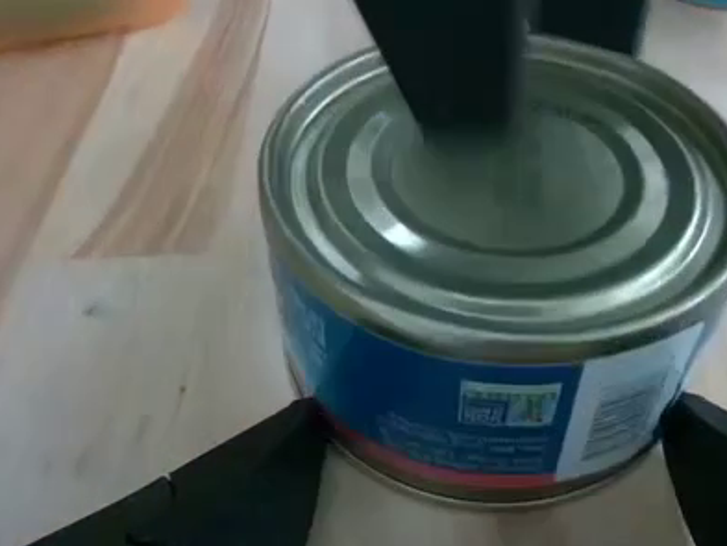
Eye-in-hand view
**Which side of the image centre is crowded by the lid @ x=537, y=247, right or left?
1. left 2. right**
2. right

**Would rotating the camera to the left push the tuna can @ x=509, y=271 further from the centre of view?
1. no 2. yes**
2. yes

